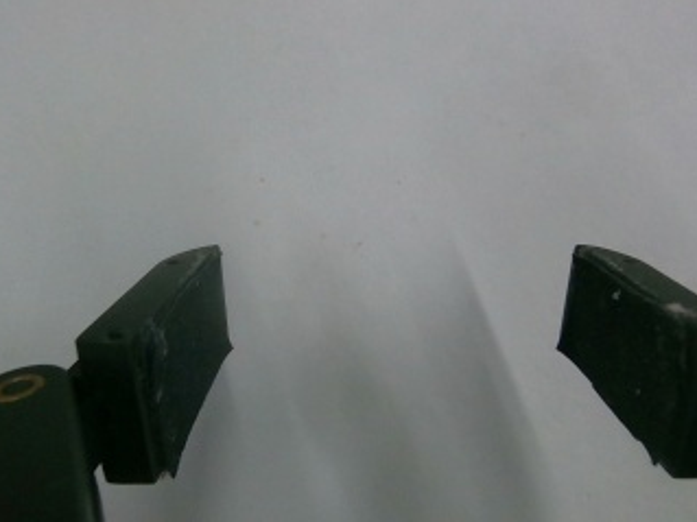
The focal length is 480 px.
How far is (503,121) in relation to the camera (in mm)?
151

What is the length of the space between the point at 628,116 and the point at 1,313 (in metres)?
0.196

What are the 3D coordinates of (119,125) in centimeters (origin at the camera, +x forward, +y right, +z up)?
(14.4, -6.8, 4.0)

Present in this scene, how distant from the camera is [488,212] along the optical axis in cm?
14.1

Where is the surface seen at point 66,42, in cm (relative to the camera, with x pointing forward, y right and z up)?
(15.2, -8.8, 6.9)

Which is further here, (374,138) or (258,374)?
(374,138)

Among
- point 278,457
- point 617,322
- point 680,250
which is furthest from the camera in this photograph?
point 680,250

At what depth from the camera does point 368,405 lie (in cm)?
12.4

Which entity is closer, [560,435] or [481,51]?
[560,435]

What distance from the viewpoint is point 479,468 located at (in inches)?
4.76

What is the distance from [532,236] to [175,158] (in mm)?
108

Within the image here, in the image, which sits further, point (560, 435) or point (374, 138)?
point (374, 138)

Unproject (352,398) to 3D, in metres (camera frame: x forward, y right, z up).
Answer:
(0.124, 0.001, -0.036)

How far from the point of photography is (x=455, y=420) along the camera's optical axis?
0.124m

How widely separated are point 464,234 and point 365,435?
63mm

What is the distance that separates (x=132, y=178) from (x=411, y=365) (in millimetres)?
96

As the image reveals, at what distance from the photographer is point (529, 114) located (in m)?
0.152

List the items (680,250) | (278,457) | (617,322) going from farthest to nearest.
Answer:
(680,250), (278,457), (617,322)

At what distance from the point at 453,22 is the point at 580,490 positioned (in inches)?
5.87

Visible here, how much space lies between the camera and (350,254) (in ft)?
0.444

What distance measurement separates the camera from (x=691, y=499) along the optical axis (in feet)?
0.385

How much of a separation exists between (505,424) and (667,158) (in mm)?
103

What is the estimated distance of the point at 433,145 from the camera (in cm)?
14.7
